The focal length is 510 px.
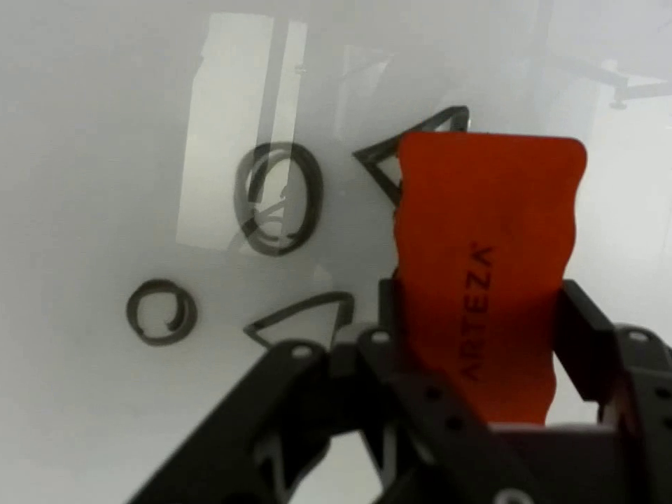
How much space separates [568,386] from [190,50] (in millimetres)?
236

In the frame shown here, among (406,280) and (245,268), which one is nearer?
(406,280)

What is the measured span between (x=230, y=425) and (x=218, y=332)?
6.23 inches

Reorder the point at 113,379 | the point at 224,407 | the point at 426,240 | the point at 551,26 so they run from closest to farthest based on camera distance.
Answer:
the point at 224,407 < the point at 426,240 < the point at 551,26 < the point at 113,379

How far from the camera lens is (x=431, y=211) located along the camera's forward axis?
148 mm

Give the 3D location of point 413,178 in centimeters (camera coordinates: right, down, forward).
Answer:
(2.3, -2.1, 14.8)

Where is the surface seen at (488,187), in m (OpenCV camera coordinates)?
(0.044, -0.018, 0.145)

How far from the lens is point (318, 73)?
0.227 m

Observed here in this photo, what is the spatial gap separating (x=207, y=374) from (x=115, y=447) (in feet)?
0.198

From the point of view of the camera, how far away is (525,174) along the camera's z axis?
0.470 ft

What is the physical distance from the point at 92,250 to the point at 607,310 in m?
0.243

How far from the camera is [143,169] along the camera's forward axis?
24.0 centimetres

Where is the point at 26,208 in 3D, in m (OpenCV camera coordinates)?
(-0.141, -0.020, 0.248)

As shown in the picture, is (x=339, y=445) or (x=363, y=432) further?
(x=339, y=445)

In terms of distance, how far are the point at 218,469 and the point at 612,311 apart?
8.34 inches

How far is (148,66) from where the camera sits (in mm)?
233

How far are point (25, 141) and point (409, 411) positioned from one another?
0.228 meters

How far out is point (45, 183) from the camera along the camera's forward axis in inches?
9.67

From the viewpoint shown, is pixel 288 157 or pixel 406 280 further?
pixel 288 157

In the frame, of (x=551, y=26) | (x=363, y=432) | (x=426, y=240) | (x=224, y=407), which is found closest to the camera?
(x=224, y=407)

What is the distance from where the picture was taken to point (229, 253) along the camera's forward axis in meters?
0.243

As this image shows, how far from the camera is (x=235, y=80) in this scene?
0.757 ft

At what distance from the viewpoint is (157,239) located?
24.5 cm
